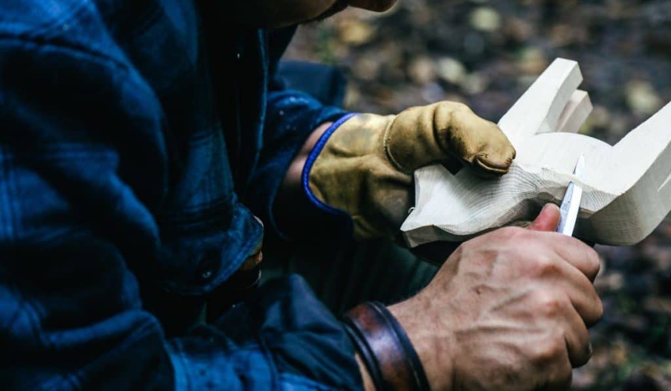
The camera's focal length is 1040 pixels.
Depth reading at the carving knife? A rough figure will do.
74 cm from the camera.

